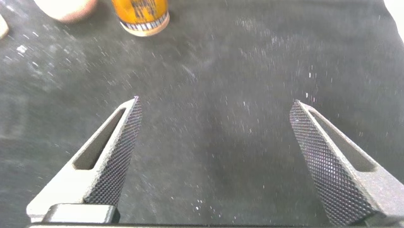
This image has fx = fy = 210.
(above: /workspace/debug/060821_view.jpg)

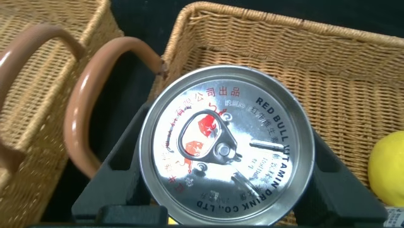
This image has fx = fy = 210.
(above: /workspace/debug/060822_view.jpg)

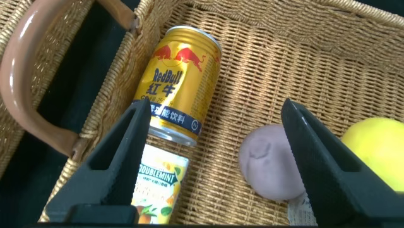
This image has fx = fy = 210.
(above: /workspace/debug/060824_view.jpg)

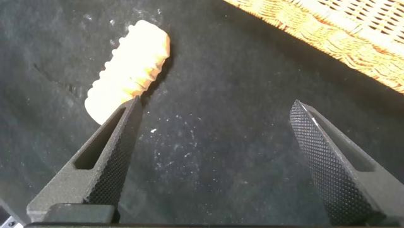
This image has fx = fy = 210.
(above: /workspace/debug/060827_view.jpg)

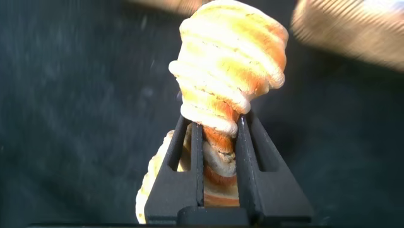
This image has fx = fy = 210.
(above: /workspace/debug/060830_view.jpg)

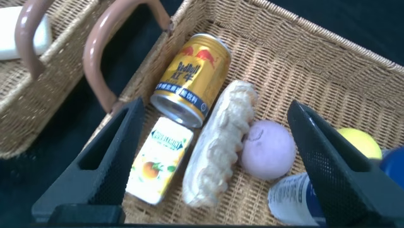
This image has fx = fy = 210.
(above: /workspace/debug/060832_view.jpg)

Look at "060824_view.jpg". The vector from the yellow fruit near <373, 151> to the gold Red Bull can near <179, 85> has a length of 6.9 inches.
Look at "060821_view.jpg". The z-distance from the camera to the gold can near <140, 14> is 9.2 inches.
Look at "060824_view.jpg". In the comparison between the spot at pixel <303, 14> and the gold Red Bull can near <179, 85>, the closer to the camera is the gold Red Bull can near <179, 85>.
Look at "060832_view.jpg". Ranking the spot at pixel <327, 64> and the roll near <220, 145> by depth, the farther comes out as the spot at pixel <327, 64>.
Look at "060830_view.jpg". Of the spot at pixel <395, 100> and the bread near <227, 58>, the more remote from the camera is the spot at pixel <395, 100>.
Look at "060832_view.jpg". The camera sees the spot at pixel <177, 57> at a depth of 9.1 inches.
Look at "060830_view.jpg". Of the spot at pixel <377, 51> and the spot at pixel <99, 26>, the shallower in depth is the spot at pixel <377, 51>.
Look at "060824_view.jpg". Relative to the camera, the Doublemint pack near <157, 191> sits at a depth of 6.3 inches.
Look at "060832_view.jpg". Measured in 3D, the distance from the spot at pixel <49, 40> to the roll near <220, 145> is 10.2 inches.
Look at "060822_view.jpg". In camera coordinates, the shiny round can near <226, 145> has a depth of 3.1 inches.
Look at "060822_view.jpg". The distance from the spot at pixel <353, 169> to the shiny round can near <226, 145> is 8.5 inches.
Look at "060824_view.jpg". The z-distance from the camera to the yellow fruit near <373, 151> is 6.9 inches.
